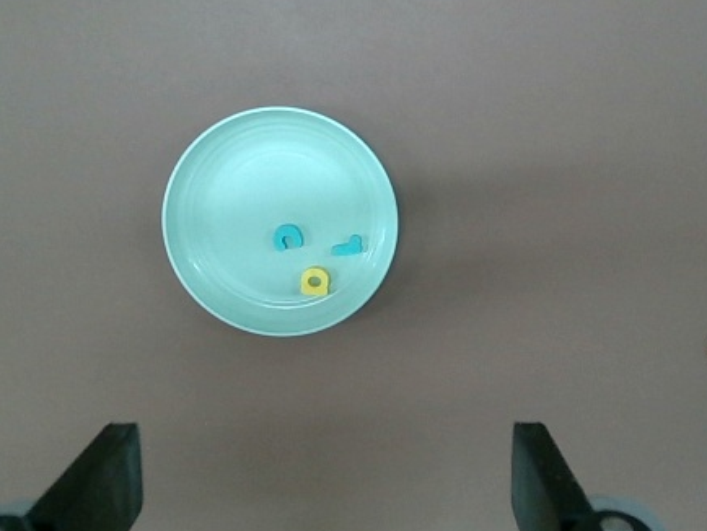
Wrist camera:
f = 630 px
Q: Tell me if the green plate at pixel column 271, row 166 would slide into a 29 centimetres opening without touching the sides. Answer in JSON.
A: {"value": true}
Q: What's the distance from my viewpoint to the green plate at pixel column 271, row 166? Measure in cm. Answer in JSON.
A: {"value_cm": 54.4}
